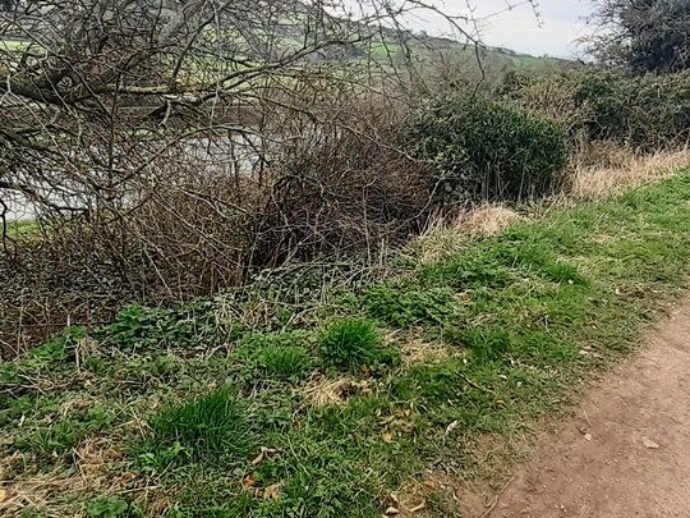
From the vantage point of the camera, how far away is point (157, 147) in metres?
4.44

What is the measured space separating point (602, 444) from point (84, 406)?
2.94 m

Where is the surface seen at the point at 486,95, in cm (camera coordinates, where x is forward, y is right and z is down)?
(892, 233, -271)

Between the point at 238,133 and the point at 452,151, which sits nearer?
the point at 238,133

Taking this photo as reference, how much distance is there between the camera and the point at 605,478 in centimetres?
283

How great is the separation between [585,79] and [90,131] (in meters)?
12.0

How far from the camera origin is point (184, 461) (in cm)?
271

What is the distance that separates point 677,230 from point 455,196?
297cm

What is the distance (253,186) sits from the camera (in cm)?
607

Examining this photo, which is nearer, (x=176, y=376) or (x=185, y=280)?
(x=176, y=376)

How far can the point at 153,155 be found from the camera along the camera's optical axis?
13.8ft

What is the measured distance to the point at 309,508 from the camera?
2.51m

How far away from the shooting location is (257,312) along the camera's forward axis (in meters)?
4.41

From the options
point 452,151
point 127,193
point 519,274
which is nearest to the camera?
point 127,193

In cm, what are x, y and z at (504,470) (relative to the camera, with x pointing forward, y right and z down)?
(285, 82, 108)

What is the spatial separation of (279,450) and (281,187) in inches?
146

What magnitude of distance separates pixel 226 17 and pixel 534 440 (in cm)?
447

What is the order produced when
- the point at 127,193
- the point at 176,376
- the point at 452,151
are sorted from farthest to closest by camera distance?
the point at 452,151 > the point at 127,193 > the point at 176,376

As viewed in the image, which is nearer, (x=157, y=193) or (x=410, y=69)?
(x=157, y=193)

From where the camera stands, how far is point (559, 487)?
109 inches

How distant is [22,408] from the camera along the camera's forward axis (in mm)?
3151

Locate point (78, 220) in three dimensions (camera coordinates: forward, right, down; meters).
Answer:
(4.56, -2.23, -0.33)

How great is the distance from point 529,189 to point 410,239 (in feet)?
11.8
